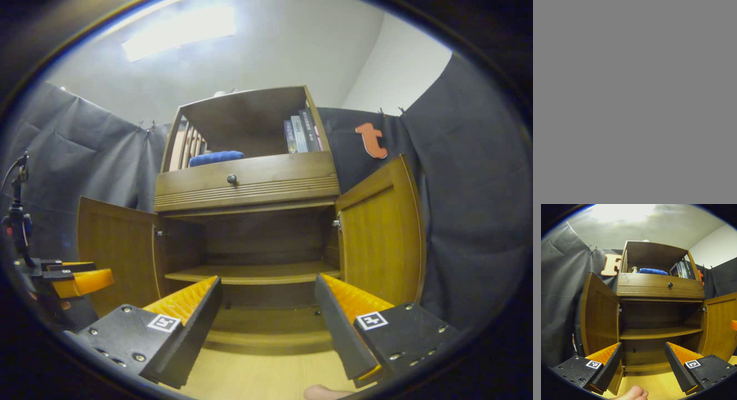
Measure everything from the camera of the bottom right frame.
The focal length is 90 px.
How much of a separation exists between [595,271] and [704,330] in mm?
1087

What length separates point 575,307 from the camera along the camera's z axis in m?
0.551

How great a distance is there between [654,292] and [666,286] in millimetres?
86

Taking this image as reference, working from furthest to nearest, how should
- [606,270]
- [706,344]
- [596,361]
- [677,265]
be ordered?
[606,270] > [677,265] > [706,344] > [596,361]

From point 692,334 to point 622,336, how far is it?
1.796 ft

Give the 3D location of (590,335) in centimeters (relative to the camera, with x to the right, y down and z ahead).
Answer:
(-10.2, 7.7, 14.8)

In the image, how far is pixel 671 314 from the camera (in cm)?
76.6

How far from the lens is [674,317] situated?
76.5cm

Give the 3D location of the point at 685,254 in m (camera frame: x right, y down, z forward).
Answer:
(0.428, -0.511, 0.620)

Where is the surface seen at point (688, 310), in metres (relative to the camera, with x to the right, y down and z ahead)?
(0.411, 0.080, 0.630)

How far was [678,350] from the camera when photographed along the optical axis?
0.099m

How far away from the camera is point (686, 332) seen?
435 mm

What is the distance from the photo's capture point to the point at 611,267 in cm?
79.9

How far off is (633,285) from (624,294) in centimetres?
7.4

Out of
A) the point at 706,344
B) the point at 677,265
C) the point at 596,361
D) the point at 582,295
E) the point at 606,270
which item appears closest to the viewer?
the point at 596,361

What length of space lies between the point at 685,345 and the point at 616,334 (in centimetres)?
66.3

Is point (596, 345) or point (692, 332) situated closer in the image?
point (596, 345)

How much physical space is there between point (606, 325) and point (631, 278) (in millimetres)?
293

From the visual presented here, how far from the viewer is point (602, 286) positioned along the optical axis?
0.228 metres

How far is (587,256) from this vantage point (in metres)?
0.676

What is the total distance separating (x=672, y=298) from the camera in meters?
0.439

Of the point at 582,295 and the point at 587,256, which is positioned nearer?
the point at 582,295

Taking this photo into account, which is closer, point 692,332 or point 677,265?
point 692,332
